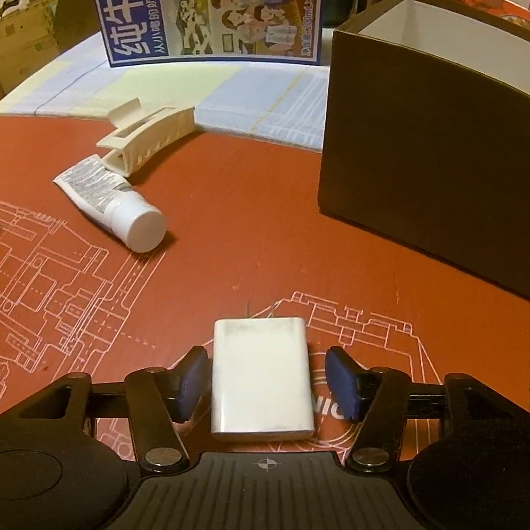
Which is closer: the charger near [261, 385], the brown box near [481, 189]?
Closer: the charger
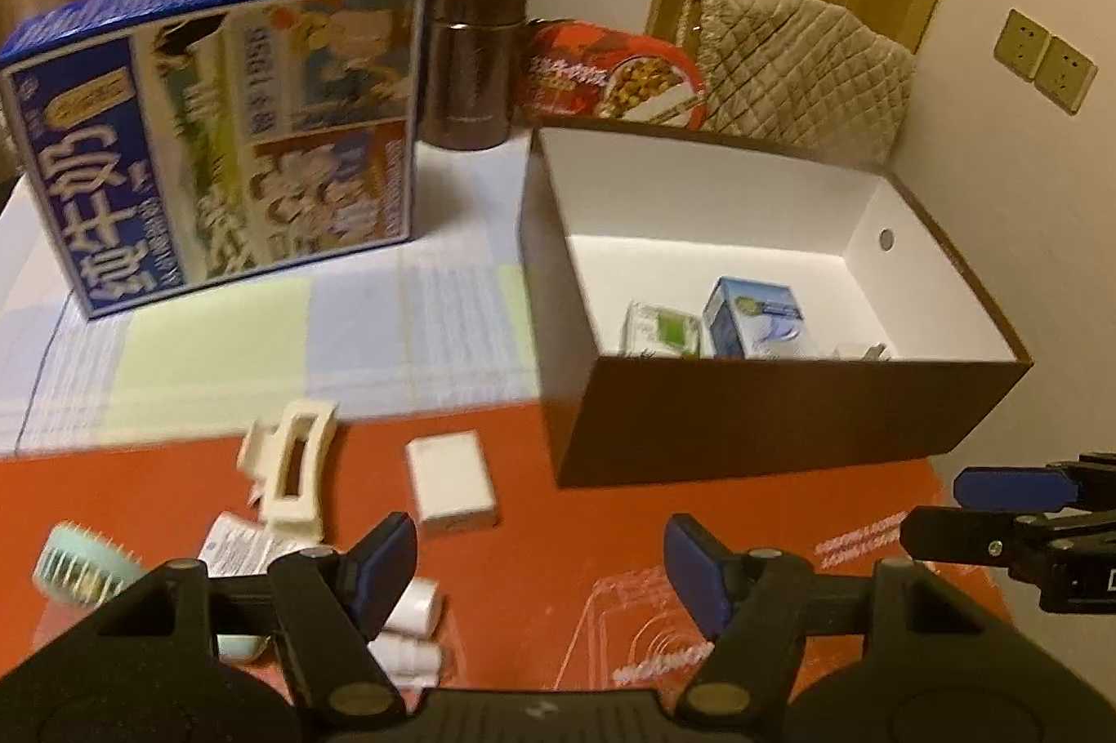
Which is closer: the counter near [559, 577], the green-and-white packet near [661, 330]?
Closer: the counter
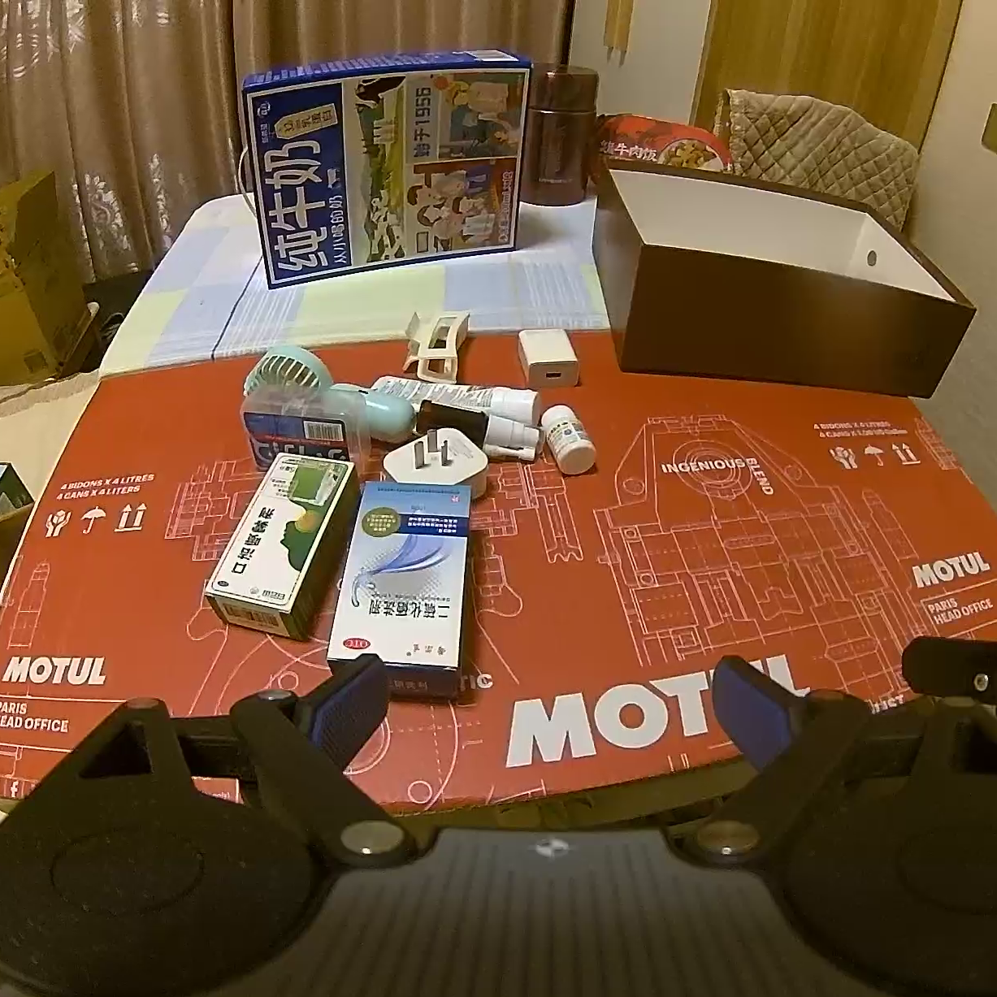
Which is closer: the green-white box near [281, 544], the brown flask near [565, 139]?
Closer: the green-white box
